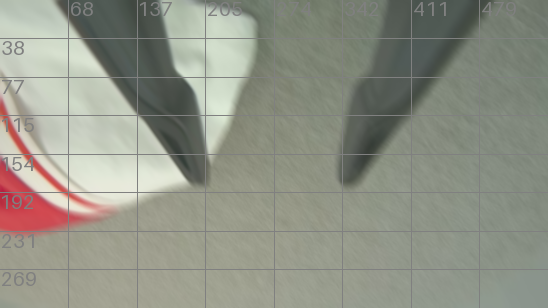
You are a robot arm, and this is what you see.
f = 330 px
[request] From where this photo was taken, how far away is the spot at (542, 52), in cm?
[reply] Around 14.3 centimeters.
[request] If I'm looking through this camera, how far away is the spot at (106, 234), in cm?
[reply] Around 22.5 centimeters.
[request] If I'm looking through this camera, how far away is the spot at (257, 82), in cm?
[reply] Around 15.6 centimeters.
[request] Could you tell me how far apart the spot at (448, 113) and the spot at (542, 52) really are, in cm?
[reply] Around 4.7 centimeters.
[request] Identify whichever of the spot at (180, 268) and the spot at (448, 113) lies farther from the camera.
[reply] The spot at (180, 268).
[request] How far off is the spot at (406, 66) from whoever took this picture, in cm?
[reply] Around 7.0 centimeters.
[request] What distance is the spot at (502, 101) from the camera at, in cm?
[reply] Around 15.1 centimeters.
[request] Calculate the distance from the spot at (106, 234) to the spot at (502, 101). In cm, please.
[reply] Around 25.0 centimeters.
